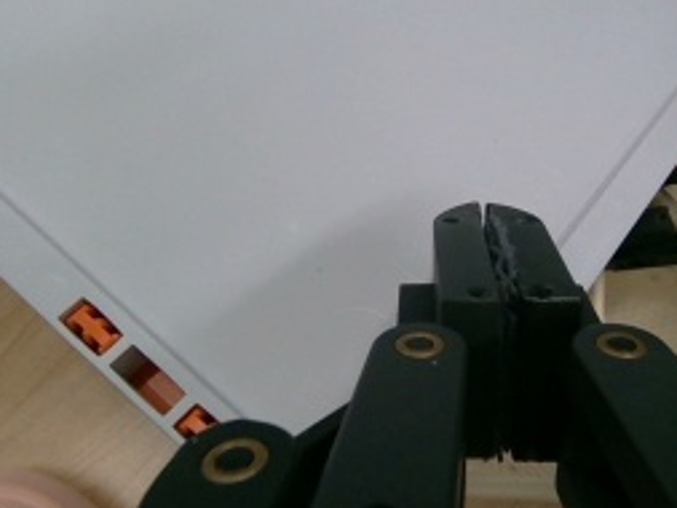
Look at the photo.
what depth is the point at (108, 501) at
A. 25.1 cm
B. 13.0 cm
A.
The point at (202, 477) vs the point at (579, 249), which is nearer the lens?
A. the point at (579, 249)
B. the point at (202, 477)
B.
From where this photo was taken, how far away is the point at (579, 44)?
A. 13.6 cm
B. 2.8 cm
C. 6.2 cm
A.
How far from the camera would you say the point at (416, 391) is?
A. 3.7 cm
B. 6.4 cm
C. 10.9 cm
D. 18.8 cm
B.
Depth estimate for the point at (507, 241), please.
A. 9.0 cm
B. 4.1 cm
A.
please estimate depth for the point at (351, 284)
A. 6.3 cm
B. 11.3 cm
B.
